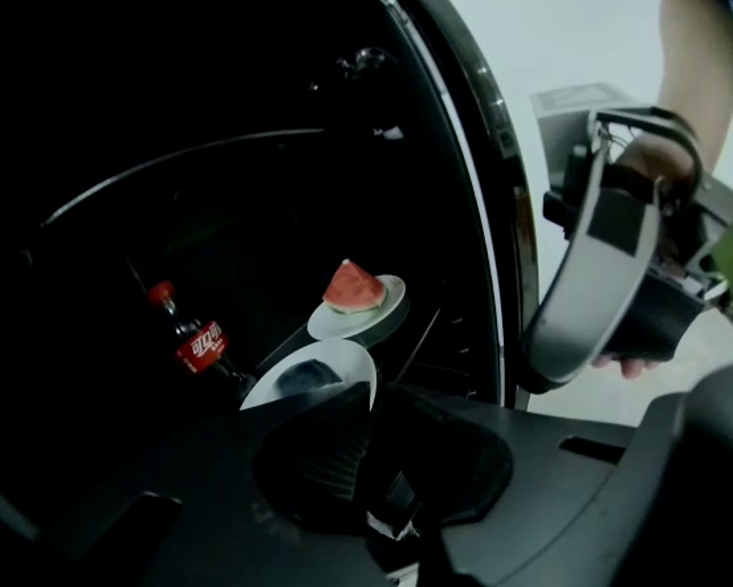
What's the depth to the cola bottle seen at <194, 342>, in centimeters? 15.1 centimeters
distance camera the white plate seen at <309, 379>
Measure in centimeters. 16.6 centimeters
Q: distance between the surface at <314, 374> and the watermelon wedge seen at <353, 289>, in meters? 0.116 meters
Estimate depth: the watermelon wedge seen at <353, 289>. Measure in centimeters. 25.1 centimeters
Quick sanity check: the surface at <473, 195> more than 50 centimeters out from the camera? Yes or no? no
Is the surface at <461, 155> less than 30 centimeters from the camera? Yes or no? yes
